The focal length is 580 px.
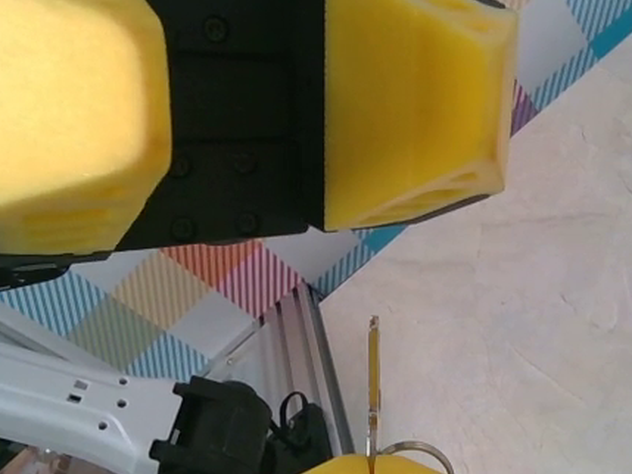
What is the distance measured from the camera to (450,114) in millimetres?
87

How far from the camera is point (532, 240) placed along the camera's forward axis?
490 millimetres

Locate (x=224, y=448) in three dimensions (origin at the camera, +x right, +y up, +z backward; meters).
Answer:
(-0.062, -0.144, -0.392)

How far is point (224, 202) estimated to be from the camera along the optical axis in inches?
5.73

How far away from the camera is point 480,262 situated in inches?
20.49

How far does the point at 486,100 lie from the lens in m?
0.080

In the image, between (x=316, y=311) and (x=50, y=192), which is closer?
(x=50, y=192)

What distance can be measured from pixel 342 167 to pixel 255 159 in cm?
2.8

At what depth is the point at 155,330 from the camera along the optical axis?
746mm

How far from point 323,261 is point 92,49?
67.7cm

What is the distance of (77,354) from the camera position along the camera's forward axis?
28.62 inches

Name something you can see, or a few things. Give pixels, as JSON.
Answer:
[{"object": "key", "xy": [373, 373]}]

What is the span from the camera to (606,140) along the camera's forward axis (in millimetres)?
504

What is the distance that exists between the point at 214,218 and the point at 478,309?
382 millimetres

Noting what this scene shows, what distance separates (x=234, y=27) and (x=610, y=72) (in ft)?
1.772

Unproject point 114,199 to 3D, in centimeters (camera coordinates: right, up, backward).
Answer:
(-2.4, 0.4, -7.2)

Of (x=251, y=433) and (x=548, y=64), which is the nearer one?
(x=251, y=433)

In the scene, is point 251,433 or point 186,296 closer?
point 251,433
